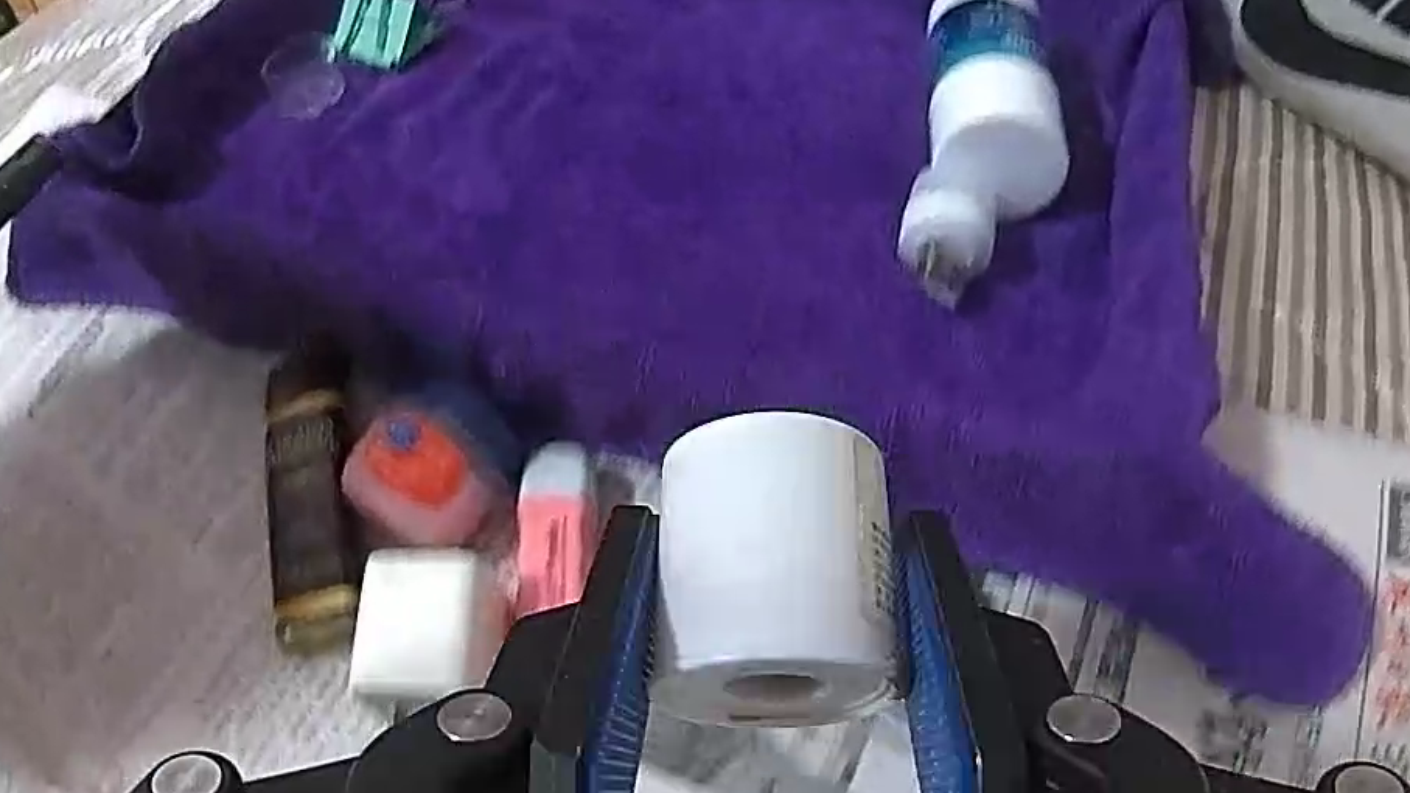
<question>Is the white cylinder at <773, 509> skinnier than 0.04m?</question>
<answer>Yes.</answer>
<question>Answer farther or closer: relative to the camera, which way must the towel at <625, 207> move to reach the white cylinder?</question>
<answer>closer</answer>
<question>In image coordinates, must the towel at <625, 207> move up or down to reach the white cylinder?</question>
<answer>down</answer>
